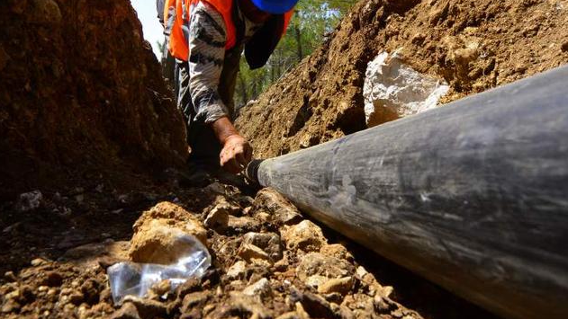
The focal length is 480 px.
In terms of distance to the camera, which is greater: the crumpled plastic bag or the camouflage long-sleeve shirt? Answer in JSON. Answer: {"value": "camouflage long-sleeve shirt"}
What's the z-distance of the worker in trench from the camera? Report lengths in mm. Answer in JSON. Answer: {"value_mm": 1696}
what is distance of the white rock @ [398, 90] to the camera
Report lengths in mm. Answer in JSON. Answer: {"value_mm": 1360}
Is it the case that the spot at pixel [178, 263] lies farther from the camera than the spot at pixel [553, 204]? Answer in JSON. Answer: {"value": true}
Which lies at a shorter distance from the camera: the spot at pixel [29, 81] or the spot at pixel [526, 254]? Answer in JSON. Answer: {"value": "spot at pixel [526, 254]"}
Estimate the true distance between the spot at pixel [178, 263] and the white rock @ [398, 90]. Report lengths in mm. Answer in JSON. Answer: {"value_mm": 842}
